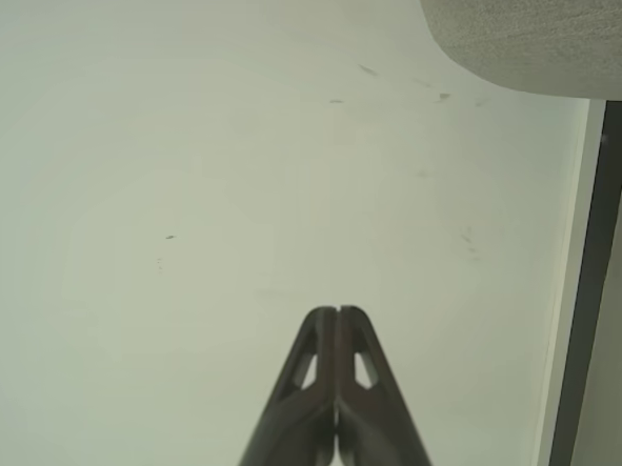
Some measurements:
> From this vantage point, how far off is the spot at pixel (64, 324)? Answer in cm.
Depth: 66.4 centimeters.
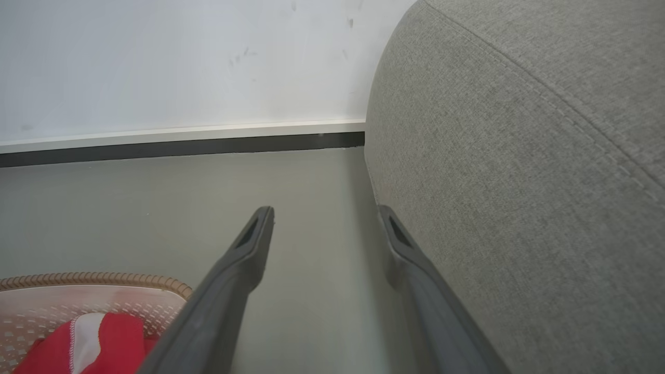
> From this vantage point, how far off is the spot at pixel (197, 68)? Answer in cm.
Depth: 42.0 centimeters.
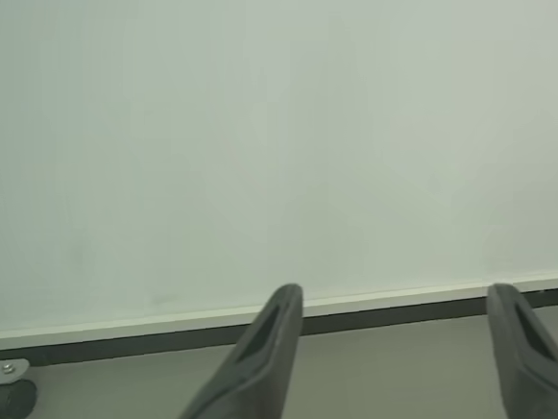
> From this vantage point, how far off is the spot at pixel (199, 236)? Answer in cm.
Depth: 67.7 centimeters.
